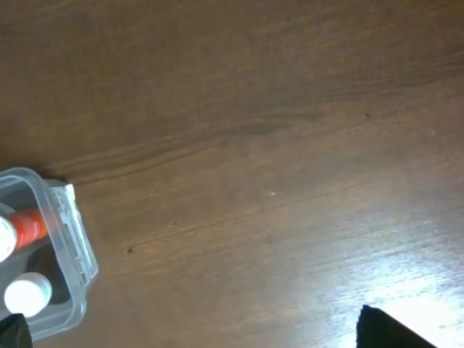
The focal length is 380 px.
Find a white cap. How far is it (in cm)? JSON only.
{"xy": [29, 290], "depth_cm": 28.4}
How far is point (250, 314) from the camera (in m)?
0.390
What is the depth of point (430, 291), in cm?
38.0
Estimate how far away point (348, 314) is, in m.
0.385
